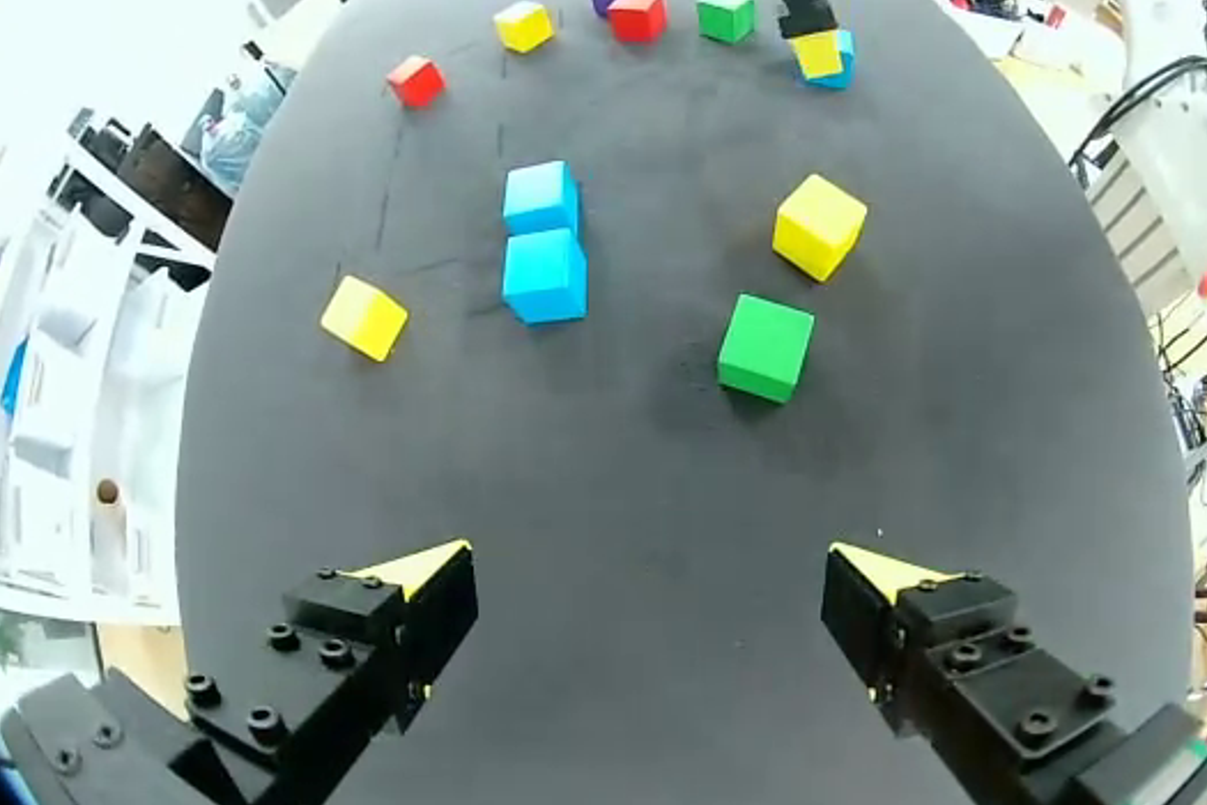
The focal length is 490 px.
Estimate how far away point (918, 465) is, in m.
0.179
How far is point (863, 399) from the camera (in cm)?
19.2
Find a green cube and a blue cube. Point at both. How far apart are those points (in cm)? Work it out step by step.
Green cube: at (759, 362), depth ~ 17.4 cm
Blue cube: at (546, 272), depth ~ 19.8 cm
Offset in the image plane ~ 9.2 cm
Depth offset = 19.8 - 17.4 = 2.4 cm
Distance = sqrt(offset in the image plane**2 + depth offset**2) = sqrt(9.2**2 + 2.4**2) = 9.5 cm
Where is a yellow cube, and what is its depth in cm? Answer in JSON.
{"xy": [817, 226], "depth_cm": 18.7}
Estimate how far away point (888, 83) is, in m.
0.251
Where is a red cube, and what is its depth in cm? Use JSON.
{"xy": [637, 12], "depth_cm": 26.4}
